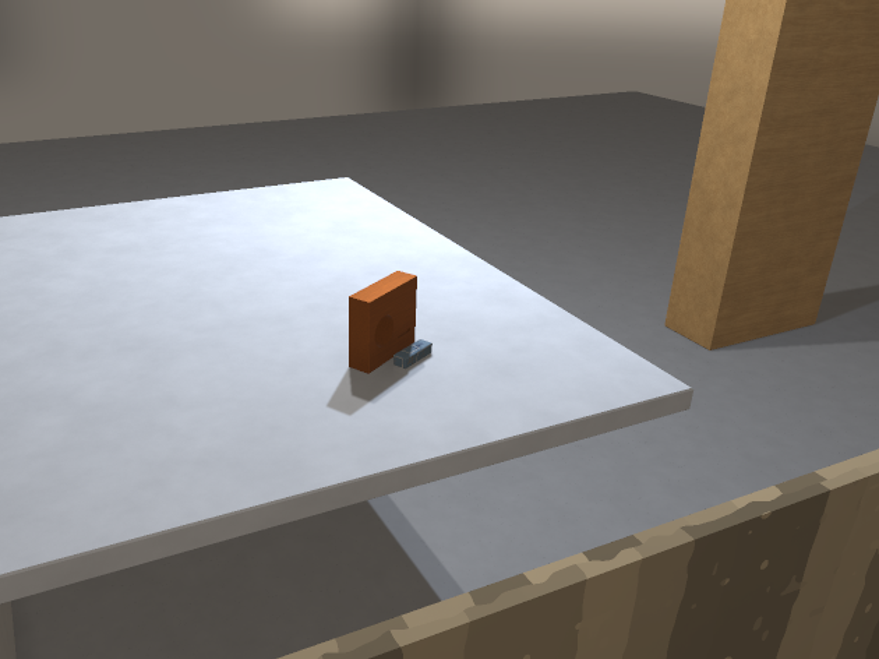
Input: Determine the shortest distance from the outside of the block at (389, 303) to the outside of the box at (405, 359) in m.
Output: 0.01
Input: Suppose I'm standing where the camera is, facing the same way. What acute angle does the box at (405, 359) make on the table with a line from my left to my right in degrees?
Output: 56
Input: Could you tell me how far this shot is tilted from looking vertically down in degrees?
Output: 64
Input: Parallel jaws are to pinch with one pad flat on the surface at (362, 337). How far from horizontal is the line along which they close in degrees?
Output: 0
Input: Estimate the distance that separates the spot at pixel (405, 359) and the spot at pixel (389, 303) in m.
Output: 0.07
